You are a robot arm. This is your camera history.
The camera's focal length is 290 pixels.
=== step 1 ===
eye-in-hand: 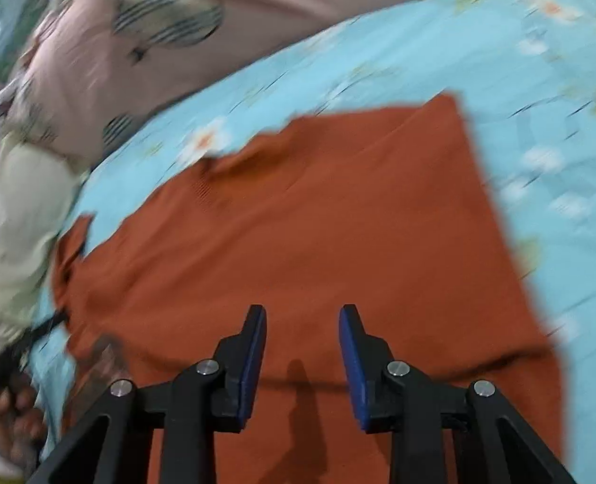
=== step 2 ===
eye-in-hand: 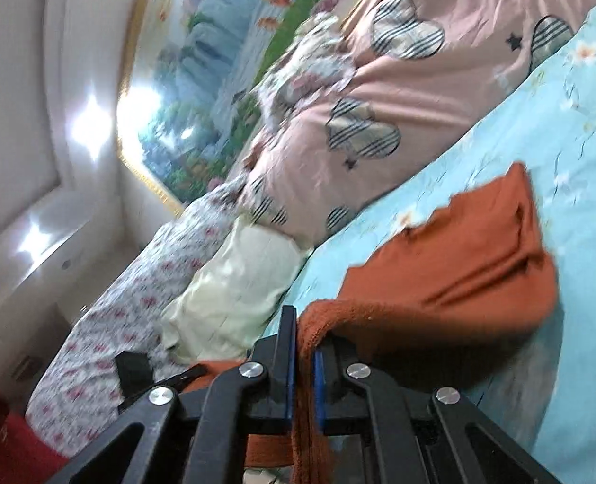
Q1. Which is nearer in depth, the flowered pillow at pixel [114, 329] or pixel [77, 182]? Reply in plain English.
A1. Of the flowered pillow at pixel [114, 329] and pixel [77, 182], the shallower in depth is the flowered pillow at pixel [114, 329].

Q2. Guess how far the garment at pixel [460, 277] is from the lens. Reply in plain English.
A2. The distance between the lens and the garment at pixel [460, 277] is 31.2 cm.

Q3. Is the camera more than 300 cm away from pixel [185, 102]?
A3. No

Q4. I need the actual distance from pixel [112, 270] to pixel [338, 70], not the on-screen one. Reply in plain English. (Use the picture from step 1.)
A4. The distance separating pixel [112, 270] and pixel [338, 70] is roughly 39.2 cm.

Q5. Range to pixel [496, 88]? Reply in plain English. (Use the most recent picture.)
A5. Measured from the camera, pixel [496, 88] is 45.6 cm away.

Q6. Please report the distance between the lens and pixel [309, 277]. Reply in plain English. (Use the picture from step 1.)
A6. The range from the camera to pixel [309, 277] is 19.2 cm.

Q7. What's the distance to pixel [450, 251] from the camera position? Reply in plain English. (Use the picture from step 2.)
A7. The scene depth at pixel [450, 251] is 38.8 cm.

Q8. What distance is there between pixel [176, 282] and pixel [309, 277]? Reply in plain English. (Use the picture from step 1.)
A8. The Euclidean distance from pixel [176, 282] to pixel [309, 277] measures 13.4 cm.

